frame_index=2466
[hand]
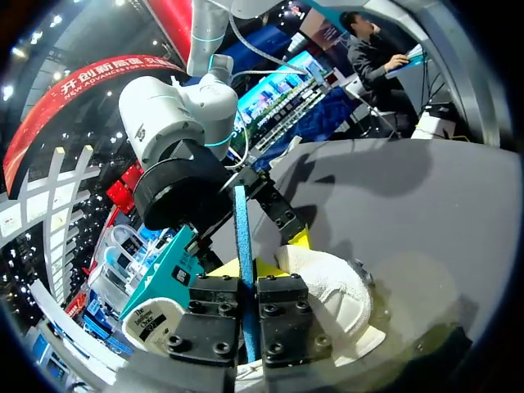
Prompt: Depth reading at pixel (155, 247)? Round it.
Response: 14 feet

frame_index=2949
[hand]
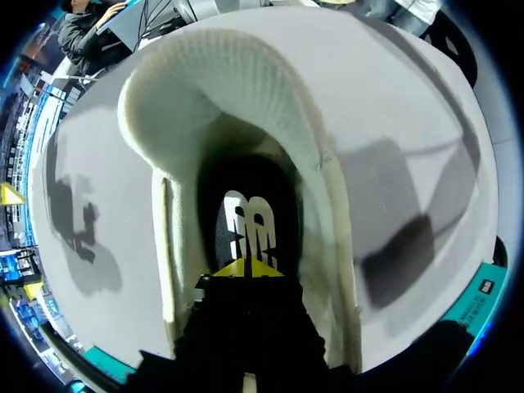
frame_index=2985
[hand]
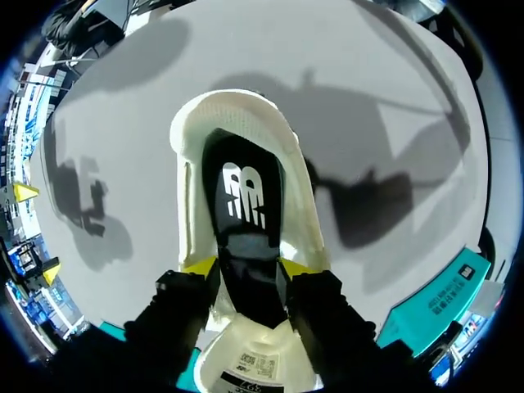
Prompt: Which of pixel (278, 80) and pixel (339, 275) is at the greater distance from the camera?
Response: Pixel (339, 275)

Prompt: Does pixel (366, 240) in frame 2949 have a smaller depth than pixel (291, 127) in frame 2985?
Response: Yes

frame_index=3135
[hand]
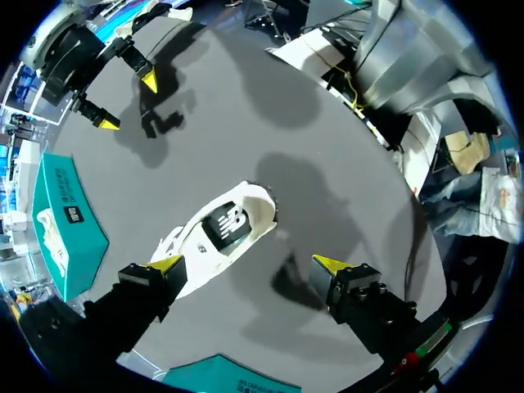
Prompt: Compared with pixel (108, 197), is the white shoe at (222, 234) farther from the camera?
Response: No

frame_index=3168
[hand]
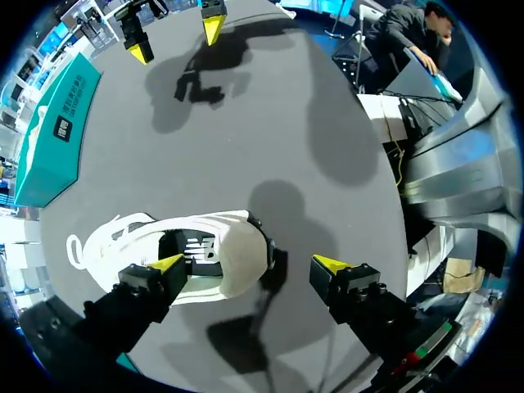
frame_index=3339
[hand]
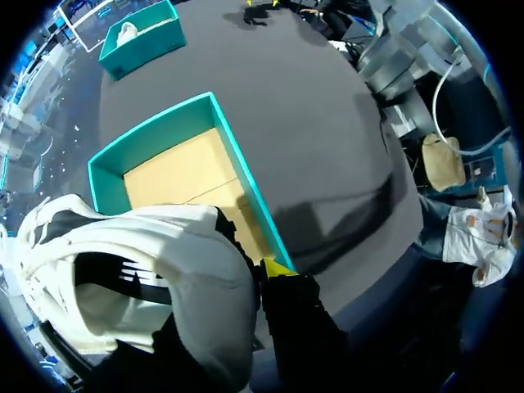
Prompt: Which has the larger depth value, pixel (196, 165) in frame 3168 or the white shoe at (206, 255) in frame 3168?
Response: Pixel (196, 165) in frame 3168

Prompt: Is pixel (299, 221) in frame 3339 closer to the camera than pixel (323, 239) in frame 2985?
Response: No

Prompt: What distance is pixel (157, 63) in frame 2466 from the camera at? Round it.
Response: 10 feet

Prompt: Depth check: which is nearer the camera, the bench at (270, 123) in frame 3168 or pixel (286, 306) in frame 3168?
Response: Pixel (286, 306) in frame 3168

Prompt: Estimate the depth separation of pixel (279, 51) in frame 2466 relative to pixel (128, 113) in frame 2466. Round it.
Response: 5 feet

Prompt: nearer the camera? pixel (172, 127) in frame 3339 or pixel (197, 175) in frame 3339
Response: Pixel (172, 127) in frame 3339

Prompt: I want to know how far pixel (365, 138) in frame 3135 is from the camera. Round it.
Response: 1 foot

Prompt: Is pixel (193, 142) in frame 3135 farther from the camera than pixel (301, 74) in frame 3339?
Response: No

